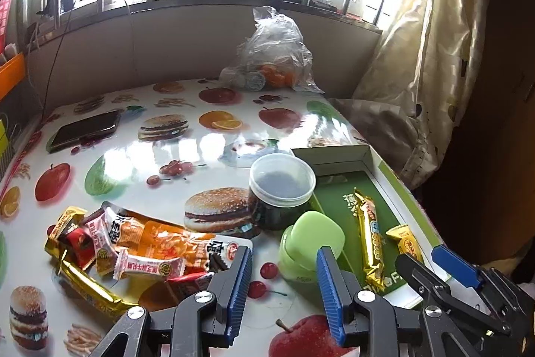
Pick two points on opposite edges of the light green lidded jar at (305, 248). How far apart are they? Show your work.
Actual size ≈ 7.2 cm
Endpoints: (282, 276), (332, 219)
Size in pixels = √((332 - 282)² + (276 - 219)²) = 76 px
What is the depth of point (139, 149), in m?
0.306
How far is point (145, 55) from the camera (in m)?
0.420
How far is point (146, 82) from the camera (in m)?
0.469
